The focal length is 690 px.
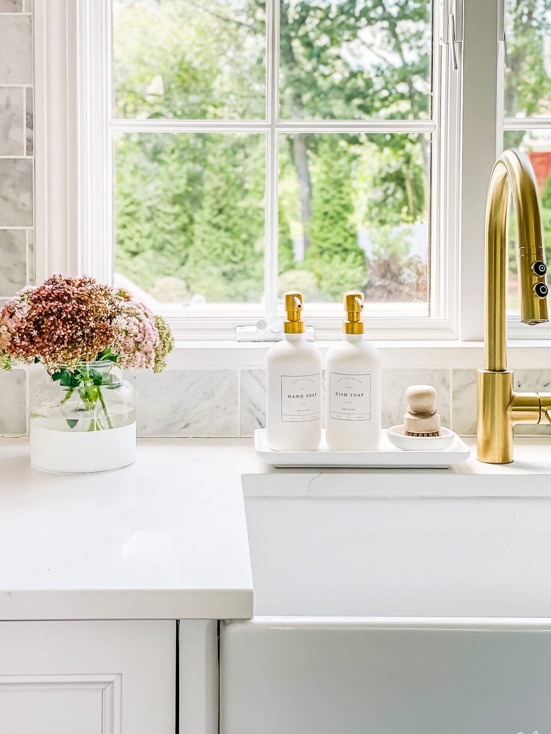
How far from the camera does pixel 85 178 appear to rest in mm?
1294

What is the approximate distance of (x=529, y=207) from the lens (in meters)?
0.95

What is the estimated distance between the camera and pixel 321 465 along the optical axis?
42.6 inches

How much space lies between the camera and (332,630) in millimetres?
647

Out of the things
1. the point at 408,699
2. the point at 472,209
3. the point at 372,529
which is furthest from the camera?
the point at 472,209

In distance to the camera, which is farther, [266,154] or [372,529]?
[266,154]

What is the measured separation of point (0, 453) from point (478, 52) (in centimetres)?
114

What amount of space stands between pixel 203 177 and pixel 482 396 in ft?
2.38

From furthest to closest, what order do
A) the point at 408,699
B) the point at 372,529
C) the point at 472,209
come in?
the point at 472,209
the point at 372,529
the point at 408,699

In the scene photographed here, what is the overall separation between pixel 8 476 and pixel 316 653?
0.61 meters

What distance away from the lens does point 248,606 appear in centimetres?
65

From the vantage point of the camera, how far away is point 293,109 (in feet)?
4.64

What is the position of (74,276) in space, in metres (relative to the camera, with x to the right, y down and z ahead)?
(-0.37, -0.17, 1.26)

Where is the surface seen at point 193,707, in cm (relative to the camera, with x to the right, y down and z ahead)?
(-8, 33, 66)

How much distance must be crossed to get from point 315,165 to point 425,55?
0.31 meters

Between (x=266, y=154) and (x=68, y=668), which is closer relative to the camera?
(x=68, y=668)

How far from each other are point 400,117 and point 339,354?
62 cm

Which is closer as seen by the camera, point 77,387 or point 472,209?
point 77,387

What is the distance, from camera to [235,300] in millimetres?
1444

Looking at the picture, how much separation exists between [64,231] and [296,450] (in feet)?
1.95

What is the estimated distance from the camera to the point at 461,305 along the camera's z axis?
1350mm

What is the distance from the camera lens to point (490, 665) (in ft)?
2.15

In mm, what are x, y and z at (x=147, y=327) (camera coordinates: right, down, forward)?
(-200, -62, 1073)
